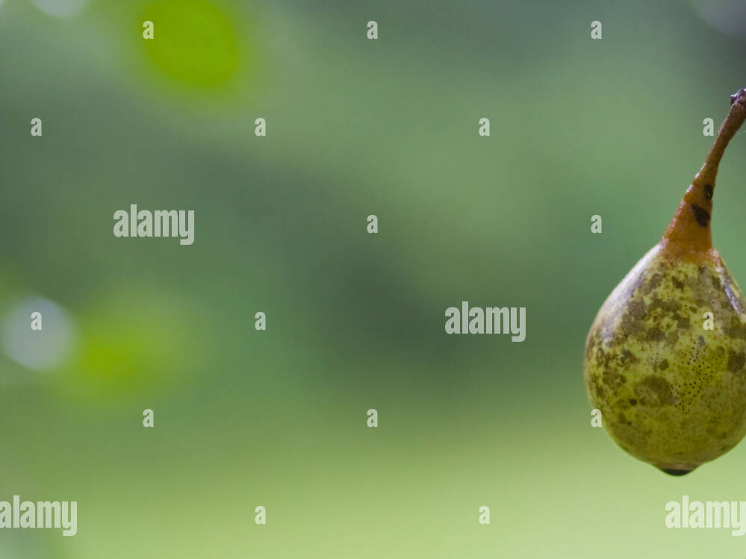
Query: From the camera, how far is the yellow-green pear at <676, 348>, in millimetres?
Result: 229 mm.
